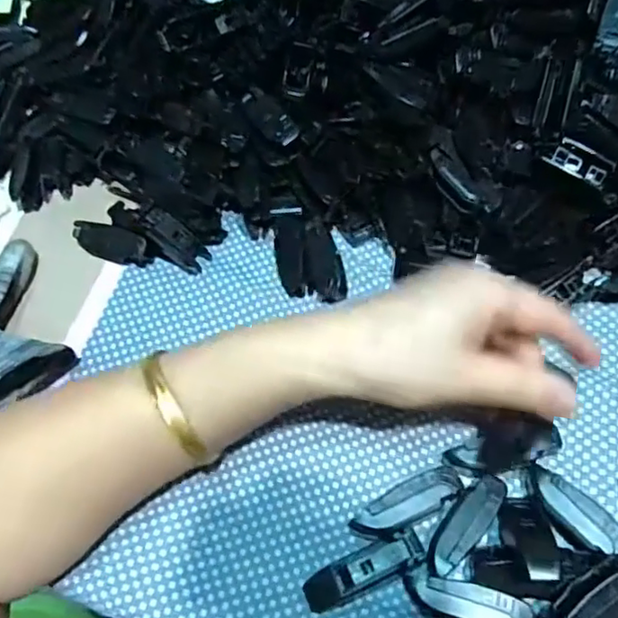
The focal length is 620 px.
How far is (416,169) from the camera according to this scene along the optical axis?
34.7 cm

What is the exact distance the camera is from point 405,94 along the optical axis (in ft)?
1.15

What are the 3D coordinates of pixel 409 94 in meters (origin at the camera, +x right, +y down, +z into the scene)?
(0.058, -0.121, 0.350)

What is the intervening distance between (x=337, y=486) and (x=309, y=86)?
8.68 inches

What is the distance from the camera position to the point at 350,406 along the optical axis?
32.5cm

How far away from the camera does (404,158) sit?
349 millimetres

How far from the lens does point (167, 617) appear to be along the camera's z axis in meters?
0.28

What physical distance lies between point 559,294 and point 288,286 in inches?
5.99

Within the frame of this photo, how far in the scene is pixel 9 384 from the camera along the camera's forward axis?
32.5 centimetres

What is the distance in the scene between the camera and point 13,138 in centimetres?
42.3

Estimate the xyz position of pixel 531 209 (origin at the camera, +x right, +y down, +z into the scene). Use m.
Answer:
(0.122, -0.054, 0.332)

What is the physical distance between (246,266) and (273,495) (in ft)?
0.46

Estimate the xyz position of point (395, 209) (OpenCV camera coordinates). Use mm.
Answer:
(50, -57, 356)

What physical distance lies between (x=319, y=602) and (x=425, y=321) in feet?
0.44

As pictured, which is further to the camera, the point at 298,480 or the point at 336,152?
the point at 336,152

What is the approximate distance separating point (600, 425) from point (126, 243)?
0.29 metres

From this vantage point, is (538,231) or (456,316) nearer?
(456,316)

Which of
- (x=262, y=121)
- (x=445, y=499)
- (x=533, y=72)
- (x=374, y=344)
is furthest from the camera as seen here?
(x=262, y=121)

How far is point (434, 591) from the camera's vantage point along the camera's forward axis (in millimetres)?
263

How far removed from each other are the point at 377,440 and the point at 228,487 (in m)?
0.08

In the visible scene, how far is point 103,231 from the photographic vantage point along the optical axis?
15.36 inches

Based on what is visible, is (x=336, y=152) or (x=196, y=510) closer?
(x=196, y=510)

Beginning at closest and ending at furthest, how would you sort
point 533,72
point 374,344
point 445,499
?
1. point 374,344
2. point 445,499
3. point 533,72
